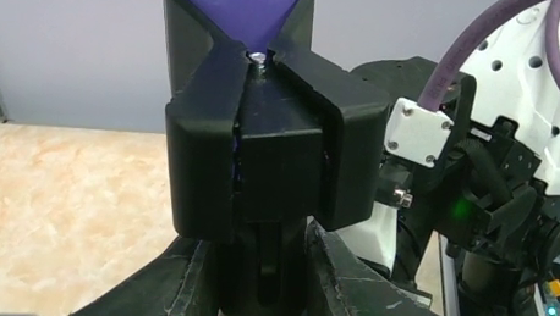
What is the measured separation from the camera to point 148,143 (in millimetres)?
765

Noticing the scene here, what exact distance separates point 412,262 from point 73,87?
72.0 centimetres

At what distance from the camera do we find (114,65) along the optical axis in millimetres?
809

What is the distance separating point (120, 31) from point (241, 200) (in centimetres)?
74.1

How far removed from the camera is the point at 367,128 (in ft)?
0.298

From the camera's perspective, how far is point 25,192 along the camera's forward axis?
2.252 ft

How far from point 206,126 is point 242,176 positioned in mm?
12

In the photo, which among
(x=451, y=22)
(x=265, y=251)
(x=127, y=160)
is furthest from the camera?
(x=127, y=160)

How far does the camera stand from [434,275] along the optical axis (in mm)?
553

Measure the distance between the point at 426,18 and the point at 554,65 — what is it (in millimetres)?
384

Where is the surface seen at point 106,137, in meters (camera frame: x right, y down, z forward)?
(-0.260, -0.031, 0.782)

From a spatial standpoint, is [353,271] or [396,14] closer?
[353,271]

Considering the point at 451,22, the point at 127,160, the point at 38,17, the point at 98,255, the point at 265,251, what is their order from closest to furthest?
the point at 265,251, the point at 98,255, the point at 451,22, the point at 127,160, the point at 38,17

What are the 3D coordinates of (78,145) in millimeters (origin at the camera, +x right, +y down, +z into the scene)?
(-298, -18, 769)

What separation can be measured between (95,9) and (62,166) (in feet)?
0.766

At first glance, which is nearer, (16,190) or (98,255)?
(98,255)

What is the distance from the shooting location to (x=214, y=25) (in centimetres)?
12.3

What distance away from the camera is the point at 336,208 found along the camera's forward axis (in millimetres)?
95

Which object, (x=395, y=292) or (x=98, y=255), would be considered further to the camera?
(x=98, y=255)

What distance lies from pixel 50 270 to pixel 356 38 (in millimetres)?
477

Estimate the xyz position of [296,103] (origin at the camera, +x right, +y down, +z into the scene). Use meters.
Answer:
(0.003, -0.010, 0.100)

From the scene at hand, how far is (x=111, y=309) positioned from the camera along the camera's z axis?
0.081 metres

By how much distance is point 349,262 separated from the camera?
4.13 inches
